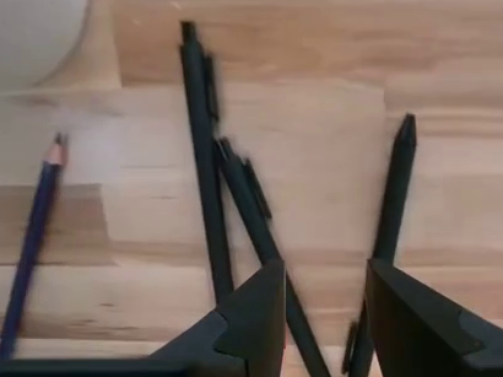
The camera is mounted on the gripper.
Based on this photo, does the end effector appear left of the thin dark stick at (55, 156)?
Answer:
no
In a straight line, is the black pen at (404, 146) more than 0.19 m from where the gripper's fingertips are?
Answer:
no
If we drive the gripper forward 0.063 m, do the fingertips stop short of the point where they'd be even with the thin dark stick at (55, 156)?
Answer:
yes
